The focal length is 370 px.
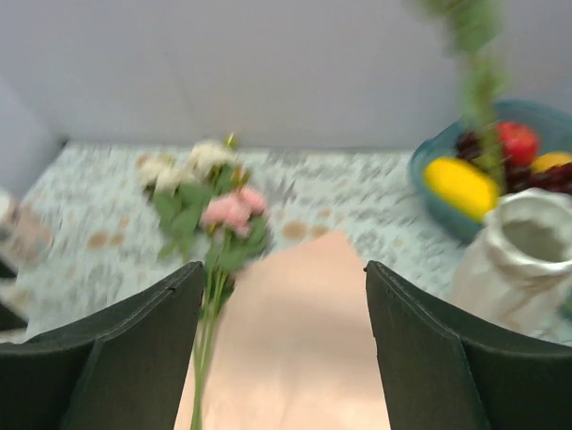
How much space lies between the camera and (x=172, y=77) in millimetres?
666

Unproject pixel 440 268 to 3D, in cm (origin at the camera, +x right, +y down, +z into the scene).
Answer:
(21.4, 7.5, 50.9)

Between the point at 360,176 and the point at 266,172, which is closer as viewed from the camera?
the point at 360,176

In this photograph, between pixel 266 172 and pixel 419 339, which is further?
pixel 266 172

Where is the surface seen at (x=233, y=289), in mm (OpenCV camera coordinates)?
(-77, 110, 542)

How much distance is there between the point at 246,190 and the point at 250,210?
0.149ft

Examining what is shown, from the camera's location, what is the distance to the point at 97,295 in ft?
1.916

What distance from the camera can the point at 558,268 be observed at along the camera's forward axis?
0.796 feet

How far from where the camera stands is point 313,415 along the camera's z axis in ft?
1.388

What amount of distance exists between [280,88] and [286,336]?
1.326 feet

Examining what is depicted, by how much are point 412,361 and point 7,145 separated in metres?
0.954

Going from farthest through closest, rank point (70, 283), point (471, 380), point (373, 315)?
point (70, 283) → point (373, 315) → point (471, 380)

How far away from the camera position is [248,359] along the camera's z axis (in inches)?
18.80

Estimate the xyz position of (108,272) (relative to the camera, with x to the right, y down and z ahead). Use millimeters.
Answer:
(-296, 96, 609)

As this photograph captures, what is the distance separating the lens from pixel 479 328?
80 mm

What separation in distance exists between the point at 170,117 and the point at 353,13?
16.18 inches

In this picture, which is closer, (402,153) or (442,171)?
(442,171)

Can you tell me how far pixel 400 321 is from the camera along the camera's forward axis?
0.334ft

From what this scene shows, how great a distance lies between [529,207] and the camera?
0.923 feet

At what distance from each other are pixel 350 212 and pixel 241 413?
1.085 ft

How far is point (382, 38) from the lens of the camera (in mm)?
530

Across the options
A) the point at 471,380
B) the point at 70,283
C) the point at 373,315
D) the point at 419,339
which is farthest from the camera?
the point at 70,283

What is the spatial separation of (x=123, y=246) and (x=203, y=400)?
31.3cm
